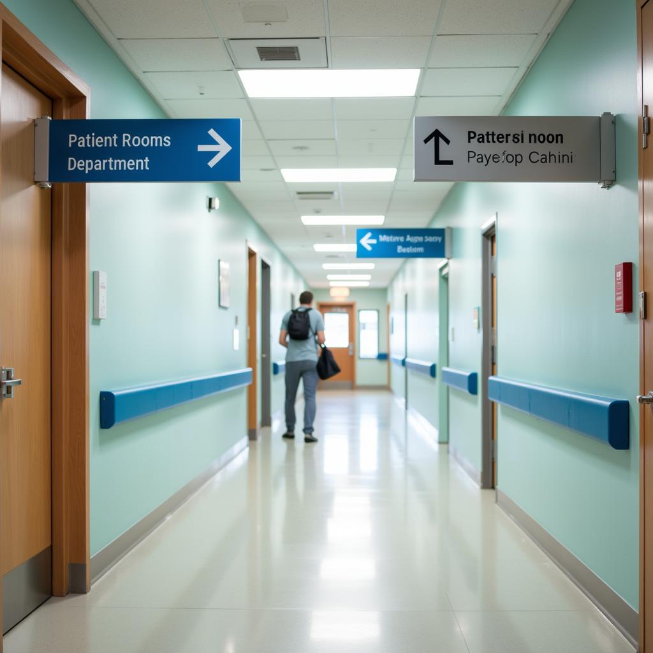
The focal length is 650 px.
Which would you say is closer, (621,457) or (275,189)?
(621,457)

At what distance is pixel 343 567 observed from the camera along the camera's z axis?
11.3 feet

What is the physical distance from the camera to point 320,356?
26.4ft

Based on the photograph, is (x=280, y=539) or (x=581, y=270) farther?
(x=280, y=539)

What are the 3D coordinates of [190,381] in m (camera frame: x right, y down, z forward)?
(-1.02, 0.42, 4.90)

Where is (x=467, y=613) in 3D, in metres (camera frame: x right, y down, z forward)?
(0.61, 1.26, 2.85)

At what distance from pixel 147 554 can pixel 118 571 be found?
0.29 m

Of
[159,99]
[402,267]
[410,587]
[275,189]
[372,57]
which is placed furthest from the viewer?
[402,267]

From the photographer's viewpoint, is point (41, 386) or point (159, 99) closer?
point (41, 386)

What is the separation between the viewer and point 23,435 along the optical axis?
2.80m

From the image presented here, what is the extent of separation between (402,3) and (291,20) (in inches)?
23.1

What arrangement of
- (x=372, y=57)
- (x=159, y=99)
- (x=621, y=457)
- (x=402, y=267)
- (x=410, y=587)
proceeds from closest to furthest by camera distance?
1. (x=621, y=457)
2. (x=410, y=587)
3. (x=372, y=57)
4. (x=159, y=99)
5. (x=402, y=267)

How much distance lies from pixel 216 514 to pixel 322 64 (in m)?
3.07

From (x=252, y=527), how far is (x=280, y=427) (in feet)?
17.7

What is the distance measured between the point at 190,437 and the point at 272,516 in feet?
3.71

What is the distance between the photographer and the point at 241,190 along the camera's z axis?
23.1 feet

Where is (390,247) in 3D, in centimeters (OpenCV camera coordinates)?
(71, -87, 721)

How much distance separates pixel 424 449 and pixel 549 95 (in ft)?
15.7

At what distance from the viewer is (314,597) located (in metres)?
3.03

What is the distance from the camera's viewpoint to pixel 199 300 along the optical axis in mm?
5574

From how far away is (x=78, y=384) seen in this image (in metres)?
3.11

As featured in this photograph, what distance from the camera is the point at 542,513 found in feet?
12.4

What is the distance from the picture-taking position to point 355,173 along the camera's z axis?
6434mm
